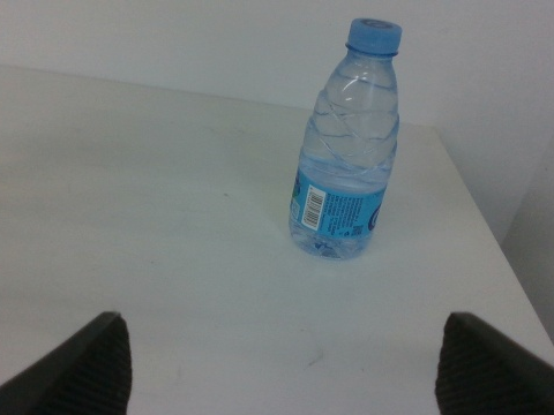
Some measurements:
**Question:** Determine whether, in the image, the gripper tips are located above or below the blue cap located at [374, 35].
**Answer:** Below.

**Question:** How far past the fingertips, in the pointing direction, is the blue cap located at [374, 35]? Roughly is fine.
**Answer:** 22 cm.

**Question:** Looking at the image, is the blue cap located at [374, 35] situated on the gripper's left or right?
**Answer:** Right.

